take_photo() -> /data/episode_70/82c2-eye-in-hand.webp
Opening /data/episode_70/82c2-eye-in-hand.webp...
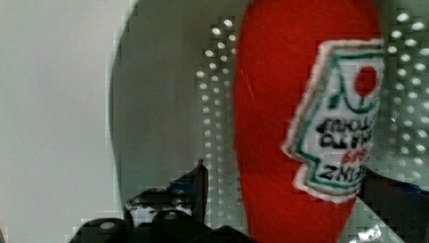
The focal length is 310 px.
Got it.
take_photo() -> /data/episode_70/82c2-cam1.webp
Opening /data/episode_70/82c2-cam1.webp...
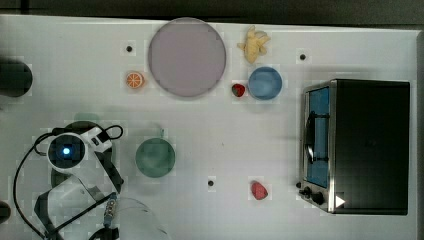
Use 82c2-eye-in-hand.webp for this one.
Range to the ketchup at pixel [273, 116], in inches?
approximately 5.2 inches
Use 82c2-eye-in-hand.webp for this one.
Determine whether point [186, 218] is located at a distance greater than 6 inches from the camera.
no
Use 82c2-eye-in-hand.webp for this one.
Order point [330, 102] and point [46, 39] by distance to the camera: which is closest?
point [330, 102]
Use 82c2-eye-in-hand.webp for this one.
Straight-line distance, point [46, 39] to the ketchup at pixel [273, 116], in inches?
approximately 4.9 inches
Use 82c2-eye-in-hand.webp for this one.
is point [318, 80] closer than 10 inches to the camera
yes
